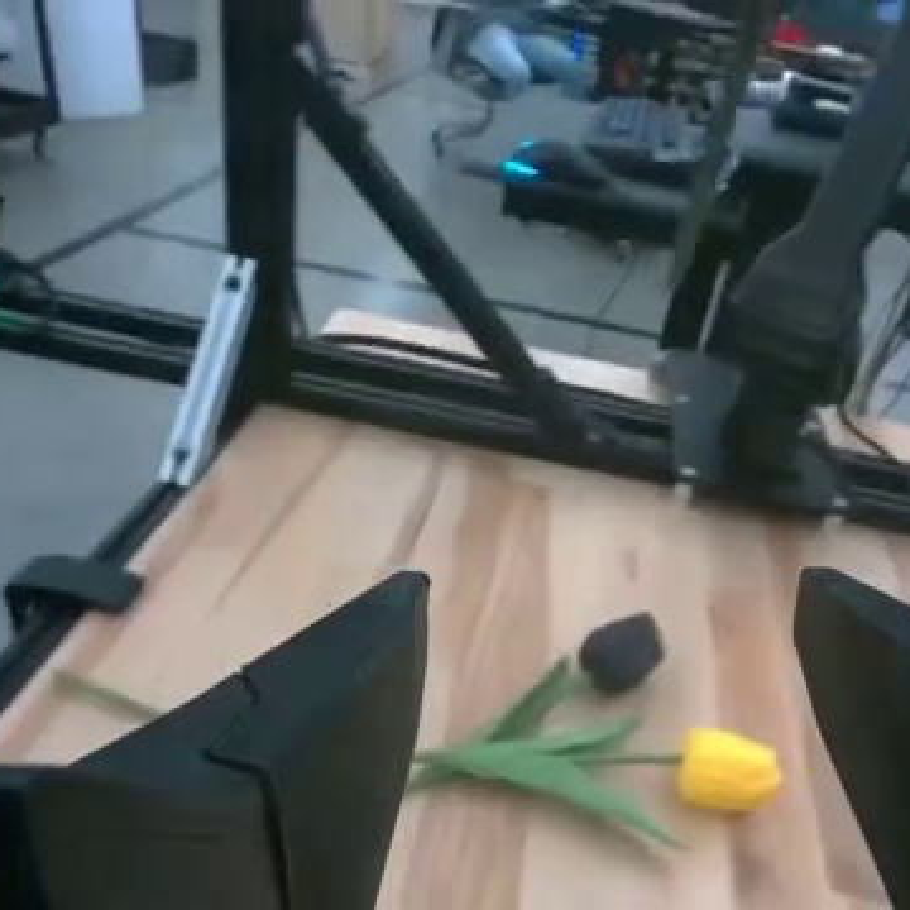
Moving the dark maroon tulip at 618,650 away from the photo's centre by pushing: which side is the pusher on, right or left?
Left
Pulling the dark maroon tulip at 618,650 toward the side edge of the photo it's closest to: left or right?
Right
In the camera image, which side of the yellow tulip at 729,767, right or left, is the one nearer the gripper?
Left
